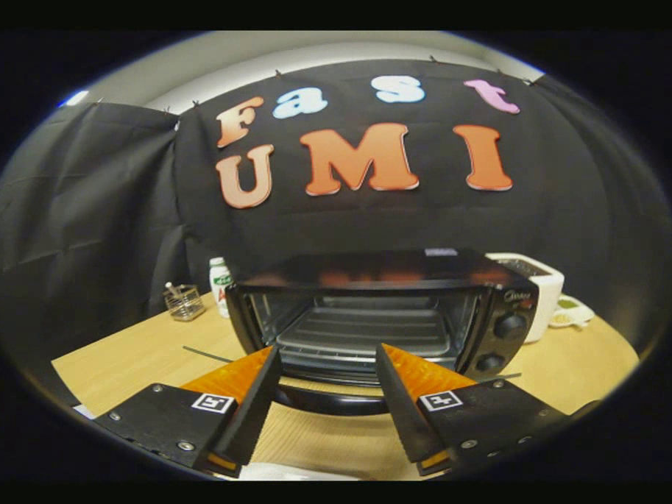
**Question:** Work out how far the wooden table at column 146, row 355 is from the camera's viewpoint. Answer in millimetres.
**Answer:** 345 millimetres

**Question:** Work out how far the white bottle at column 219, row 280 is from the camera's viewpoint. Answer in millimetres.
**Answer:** 575 millimetres

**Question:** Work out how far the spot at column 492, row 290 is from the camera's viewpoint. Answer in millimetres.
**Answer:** 192 millimetres

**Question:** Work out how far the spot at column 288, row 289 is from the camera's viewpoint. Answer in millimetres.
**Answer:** 252 millimetres

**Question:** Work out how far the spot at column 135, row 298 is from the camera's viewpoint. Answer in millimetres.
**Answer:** 798 millimetres

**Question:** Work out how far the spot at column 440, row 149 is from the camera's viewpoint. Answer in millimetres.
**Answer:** 606 millimetres

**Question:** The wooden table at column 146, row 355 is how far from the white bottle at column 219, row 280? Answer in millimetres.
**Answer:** 307 millimetres

